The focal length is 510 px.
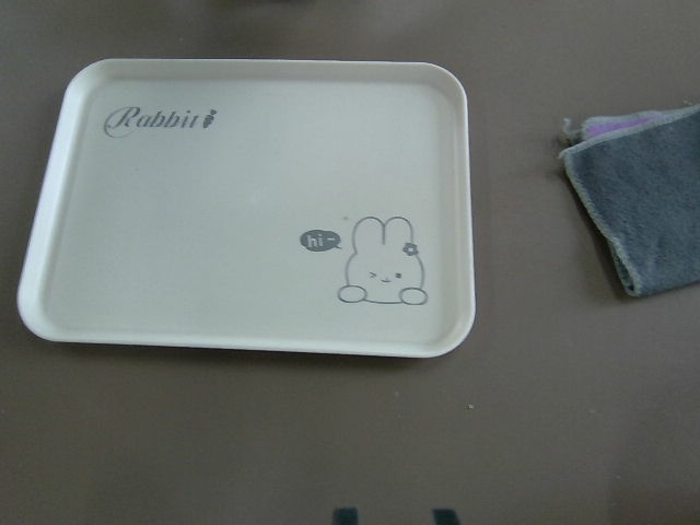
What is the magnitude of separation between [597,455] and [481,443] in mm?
70

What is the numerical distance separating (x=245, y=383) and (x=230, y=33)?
10.96 inches

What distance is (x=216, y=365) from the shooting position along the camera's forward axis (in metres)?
0.334

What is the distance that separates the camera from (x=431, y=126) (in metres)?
0.378

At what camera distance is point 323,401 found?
1.063 ft

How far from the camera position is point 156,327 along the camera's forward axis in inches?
13.49

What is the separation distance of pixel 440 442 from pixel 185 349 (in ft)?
0.578

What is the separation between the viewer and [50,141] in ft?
1.286

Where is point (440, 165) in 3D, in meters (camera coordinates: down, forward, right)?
(-0.069, 0.368, 0.065)

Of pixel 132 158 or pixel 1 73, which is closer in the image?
pixel 132 158

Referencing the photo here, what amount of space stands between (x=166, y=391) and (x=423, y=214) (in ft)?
0.689

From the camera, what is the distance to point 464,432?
1.032 ft

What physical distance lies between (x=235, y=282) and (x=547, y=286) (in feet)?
0.695

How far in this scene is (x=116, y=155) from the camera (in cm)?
38.4

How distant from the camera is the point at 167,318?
34.4 cm

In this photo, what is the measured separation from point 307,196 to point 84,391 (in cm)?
19.9

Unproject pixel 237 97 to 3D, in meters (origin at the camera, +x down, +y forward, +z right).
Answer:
(-0.127, 0.394, -0.088)

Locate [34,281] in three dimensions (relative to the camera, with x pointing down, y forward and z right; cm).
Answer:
(1.4, 35.0, -22.0)

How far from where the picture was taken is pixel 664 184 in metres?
0.348

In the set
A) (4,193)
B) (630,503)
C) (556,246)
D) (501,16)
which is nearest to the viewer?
(630,503)

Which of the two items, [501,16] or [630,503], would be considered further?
[501,16]

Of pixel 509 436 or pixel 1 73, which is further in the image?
pixel 1 73

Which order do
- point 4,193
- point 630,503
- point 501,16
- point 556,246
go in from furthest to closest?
point 501,16 > point 4,193 > point 556,246 > point 630,503
